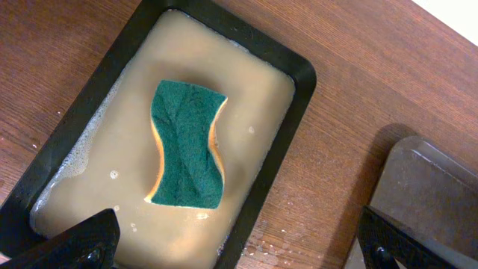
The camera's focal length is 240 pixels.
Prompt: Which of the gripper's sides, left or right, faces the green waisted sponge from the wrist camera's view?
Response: left

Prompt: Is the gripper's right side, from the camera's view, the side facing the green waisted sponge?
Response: no

